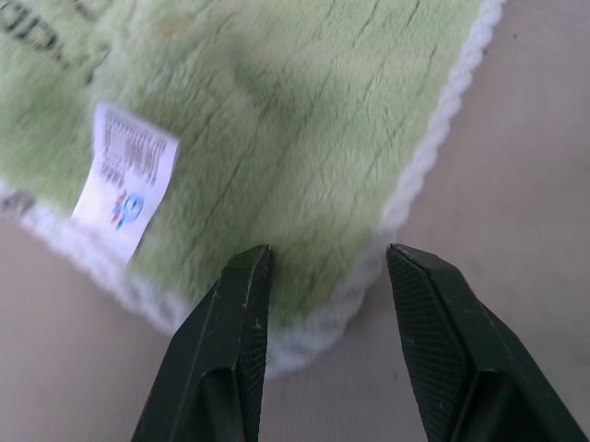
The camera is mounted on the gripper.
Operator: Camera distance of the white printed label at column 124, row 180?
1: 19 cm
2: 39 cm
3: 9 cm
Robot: 3
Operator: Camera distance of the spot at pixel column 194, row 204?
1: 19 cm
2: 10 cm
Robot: 2
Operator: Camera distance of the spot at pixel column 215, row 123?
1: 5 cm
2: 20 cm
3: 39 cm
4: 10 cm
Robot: 4
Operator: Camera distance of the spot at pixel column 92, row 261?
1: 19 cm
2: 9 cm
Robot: 2
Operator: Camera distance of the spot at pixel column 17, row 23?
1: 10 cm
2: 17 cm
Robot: 1
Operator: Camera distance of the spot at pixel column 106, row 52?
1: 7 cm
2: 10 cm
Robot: 2
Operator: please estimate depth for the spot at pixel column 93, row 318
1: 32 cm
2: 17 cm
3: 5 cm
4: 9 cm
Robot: 4
